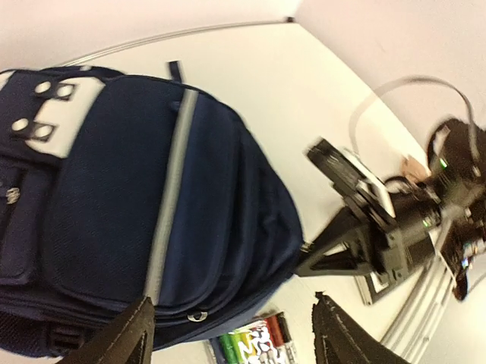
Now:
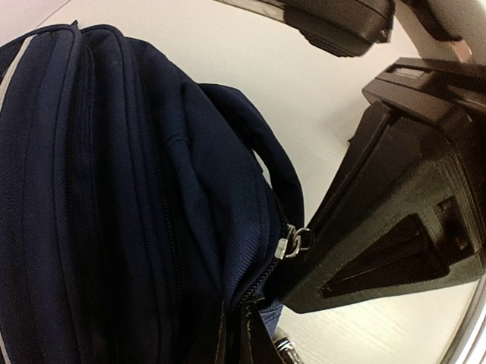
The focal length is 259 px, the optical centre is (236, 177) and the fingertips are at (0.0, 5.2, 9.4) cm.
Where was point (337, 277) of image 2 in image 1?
[318, 263]
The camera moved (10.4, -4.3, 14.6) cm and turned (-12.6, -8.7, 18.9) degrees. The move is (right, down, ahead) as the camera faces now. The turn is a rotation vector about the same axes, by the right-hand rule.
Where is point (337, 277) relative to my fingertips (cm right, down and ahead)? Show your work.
Same point in image 1: (318, 263)
Lens distortion: large, but it mostly cancels out here
Without the rotation = (318, 263) rotated by (12.6, 8.7, -18.9) degrees = (375, 170)
Shift in y = 170 - 277 = -107 px
Pixels from centre = 170 - 177 = -7 px
Depth = (focal length × move down - pixels from centre × move ahead) / shift = (259 × (-4.3) - (-7) × 14.6) / (-107) = (-1113.7 - (-102.2)) / (-107) = -1011.5 / (-107) = 9.5 cm
Right of the camera ≈ 4.1 cm
Down from the camera ≈ 4.1 cm
From the fingertips = (right, down, depth) - fingertips = (4.1, 4.1, 9.5) - (0.0, 5.2, 9.4) = (4.1, -1.1, 0.1) cm
Between the fingers? maybe
